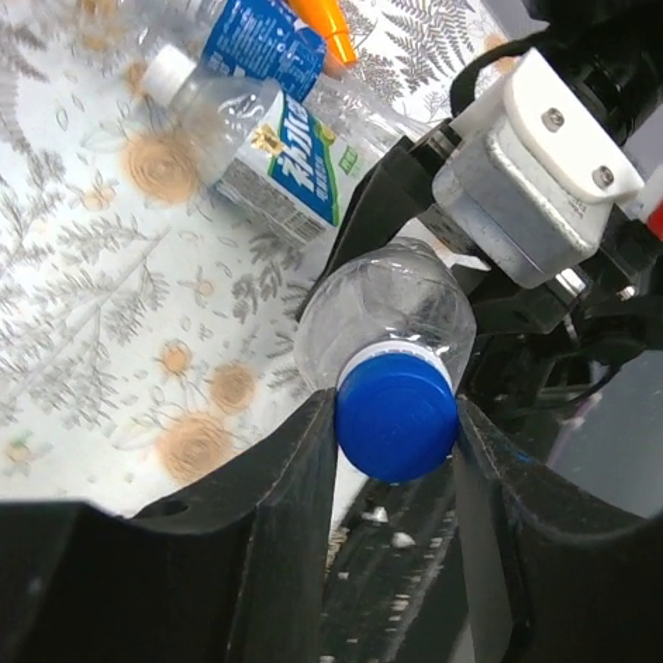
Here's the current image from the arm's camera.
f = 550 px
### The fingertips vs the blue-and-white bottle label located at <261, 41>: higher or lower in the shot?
lower

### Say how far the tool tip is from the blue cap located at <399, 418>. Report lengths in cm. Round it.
about 2 cm

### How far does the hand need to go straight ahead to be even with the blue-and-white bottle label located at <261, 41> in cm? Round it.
about 26 cm

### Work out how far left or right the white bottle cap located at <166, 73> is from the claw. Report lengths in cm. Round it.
left: 13 cm

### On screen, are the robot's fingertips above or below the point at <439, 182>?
below

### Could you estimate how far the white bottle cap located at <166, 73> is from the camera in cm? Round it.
about 30 cm

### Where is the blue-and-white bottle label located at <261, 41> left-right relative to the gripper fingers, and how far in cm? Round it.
left: 8 cm

